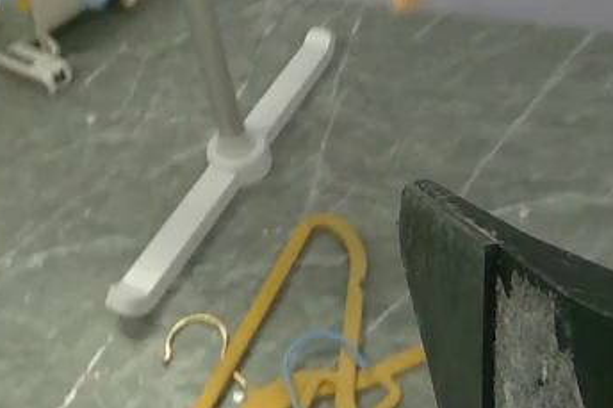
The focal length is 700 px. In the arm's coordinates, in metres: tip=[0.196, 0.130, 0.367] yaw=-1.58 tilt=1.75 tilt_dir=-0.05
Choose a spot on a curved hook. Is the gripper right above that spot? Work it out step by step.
Curved hook: at (211, 319)
Going straight down, the gripper lands: below the picture
Gap right in the picture ~ -0.084 m
Gap up in the picture ~ 0.206 m
Picture right, in the arm's axes = (cos(yaw), sin(yaw)) = (cos(-1.58), sin(-1.58)) = (-0.009, -1.000)
Picture up, in the arm's axes = (-sin(yaw), cos(yaw)) = (1.000, -0.009)
Move = gap right * picture right + gap up * picture up = -0.084 * (-0.009, -1.000) + 0.206 * (1.000, -0.009) = (0.207, 0.082) m
Target = tip + move = (0.196, 0.130) + (0.207, 0.082) = (0.403, 0.212) m
Distance to move = sqrt(0.207**2 + 0.082**2) = 0.223 m
Lined up (within 0.02 m)? 0.223 >= 0.02, so no
